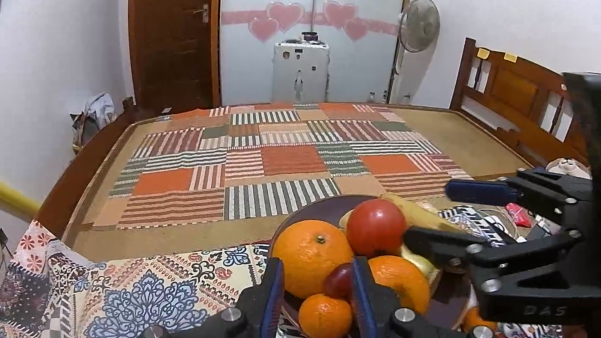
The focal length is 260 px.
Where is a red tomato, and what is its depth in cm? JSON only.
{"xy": [377, 226], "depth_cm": 19.7}
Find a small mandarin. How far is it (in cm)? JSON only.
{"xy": [325, 316], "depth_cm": 16.0}
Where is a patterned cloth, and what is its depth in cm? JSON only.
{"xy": [148, 299], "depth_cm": 20.0}
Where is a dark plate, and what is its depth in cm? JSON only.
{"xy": [315, 209], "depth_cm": 29.1}
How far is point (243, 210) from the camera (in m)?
0.593
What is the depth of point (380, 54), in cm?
195.1
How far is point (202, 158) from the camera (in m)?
0.762
